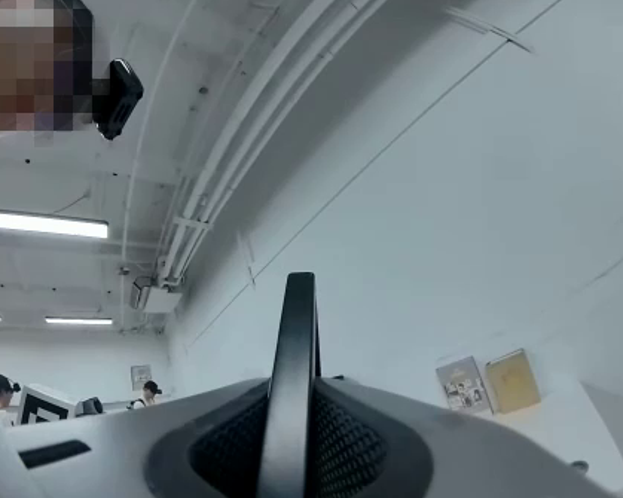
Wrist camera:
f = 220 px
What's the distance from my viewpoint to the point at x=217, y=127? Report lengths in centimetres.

244

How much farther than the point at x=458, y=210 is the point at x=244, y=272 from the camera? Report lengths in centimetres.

136

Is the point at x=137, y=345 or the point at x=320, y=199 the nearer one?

point at x=320, y=199

